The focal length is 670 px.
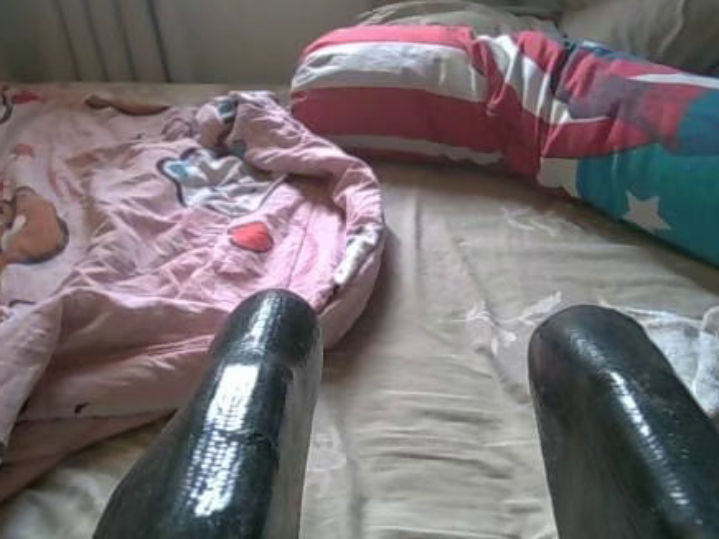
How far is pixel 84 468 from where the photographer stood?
538 mm

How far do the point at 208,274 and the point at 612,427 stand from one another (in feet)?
2.277

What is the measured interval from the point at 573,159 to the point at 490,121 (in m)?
0.135

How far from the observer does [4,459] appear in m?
0.514

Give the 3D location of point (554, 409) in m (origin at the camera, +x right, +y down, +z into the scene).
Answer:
(0.028, 0.020, 0.092)

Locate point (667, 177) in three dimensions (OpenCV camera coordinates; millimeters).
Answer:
(350, -105, 749)

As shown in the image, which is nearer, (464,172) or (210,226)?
(210,226)

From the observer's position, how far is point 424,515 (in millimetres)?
502

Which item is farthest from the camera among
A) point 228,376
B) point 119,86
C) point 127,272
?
point 119,86

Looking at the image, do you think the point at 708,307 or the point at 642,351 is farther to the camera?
the point at 708,307

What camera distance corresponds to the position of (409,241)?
0.839 meters

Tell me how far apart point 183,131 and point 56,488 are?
66.2 centimetres

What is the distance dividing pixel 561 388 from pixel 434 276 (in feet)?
2.268

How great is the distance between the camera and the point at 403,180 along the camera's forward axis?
97.5 centimetres

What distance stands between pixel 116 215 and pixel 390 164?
1.325 ft

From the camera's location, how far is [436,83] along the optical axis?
3.078ft

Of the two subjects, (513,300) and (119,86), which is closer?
(513,300)

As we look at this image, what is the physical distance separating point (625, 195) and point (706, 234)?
0.108 metres

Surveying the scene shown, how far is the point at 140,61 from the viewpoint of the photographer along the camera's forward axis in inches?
55.69

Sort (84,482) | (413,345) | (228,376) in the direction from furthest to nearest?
1. (413,345)
2. (84,482)
3. (228,376)

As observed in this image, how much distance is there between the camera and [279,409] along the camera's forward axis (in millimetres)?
72

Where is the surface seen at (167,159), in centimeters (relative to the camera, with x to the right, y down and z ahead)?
(-27.3, -15.6, 95.6)

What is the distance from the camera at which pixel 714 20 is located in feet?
3.121
